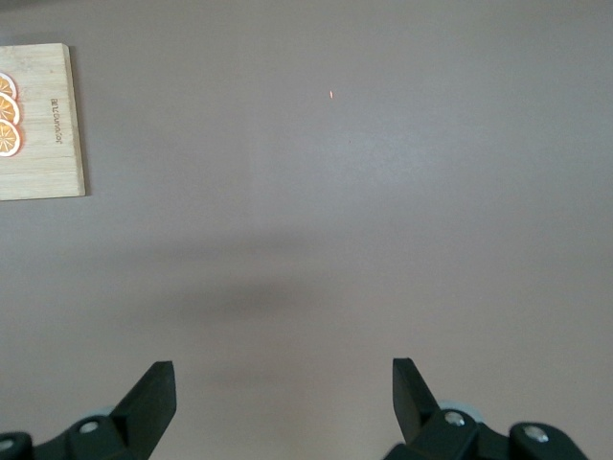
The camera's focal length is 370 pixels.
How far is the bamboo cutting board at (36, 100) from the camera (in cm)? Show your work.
Physical size ≈ 23.6 cm
Edge pixels: (34, 45), (42, 197)
Size in the image = √((42 - 34)² + (197 - 45)²) = 152 px
Depth = focal length × physical size / size in the image = 370 × 23.6 / 152 = 57.4 cm
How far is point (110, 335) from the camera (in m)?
0.638
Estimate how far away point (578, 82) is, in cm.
57.0
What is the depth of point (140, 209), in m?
0.612
